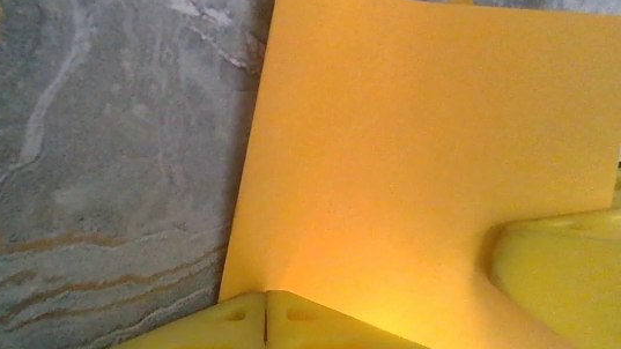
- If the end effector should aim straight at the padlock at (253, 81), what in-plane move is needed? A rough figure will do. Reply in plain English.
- No padlock in view, so I can't say.
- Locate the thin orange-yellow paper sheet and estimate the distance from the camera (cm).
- (401, 157), 10 cm
